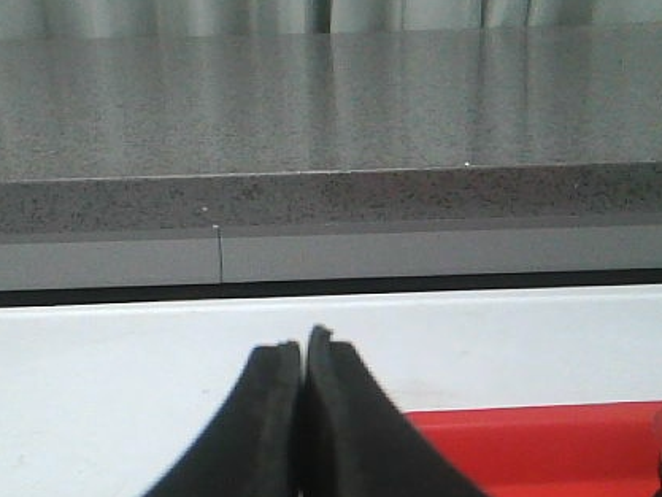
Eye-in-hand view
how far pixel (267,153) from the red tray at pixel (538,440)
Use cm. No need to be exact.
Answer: 29 centimetres.
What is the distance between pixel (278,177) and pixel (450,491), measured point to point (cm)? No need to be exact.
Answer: 47 centimetres.
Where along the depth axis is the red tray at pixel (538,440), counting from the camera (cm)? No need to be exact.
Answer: 39 centimetres.
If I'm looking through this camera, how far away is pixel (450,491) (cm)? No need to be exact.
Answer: 8 centimetres.
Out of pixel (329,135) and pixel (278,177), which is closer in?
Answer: Pixel (278,177).
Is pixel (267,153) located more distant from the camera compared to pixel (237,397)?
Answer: Yes.
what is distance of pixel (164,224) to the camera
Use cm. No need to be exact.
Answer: 55 centimetres.
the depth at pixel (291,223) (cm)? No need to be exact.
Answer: 56 centimetres.
